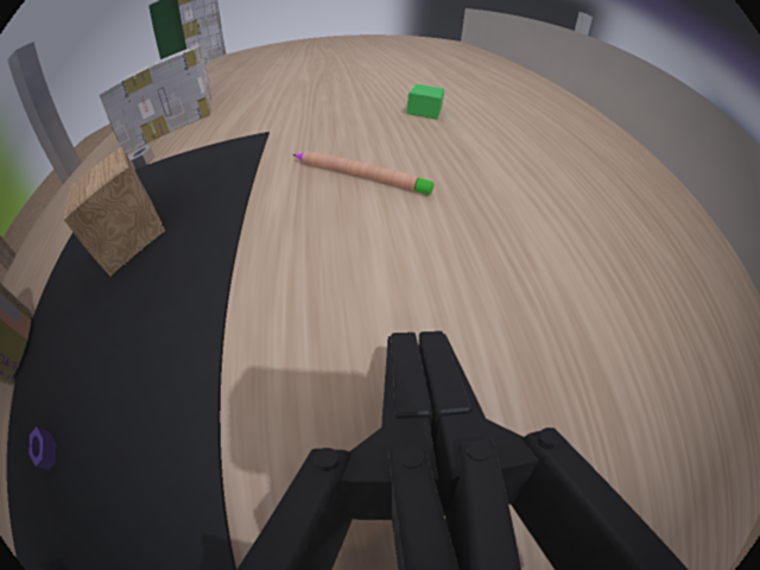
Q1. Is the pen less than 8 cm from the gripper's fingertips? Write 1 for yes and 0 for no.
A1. 0

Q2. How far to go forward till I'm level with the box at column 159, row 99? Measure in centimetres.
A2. ~19.2 cm

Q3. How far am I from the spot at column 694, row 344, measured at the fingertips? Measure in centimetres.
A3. ~20.4 cm

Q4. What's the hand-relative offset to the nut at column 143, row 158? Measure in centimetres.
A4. left: 25.3 cm, up: 10.8 cm, forward: 14.7 cm

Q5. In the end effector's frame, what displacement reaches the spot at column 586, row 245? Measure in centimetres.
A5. right: 12.0 cm, up: 2.9 cm, forward: 6.9 cm

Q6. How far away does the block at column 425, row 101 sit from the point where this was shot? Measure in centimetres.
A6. ~22.5 cm

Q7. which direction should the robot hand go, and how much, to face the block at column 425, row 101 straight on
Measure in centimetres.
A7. right: 3.0 cm, up: 14.0 cm

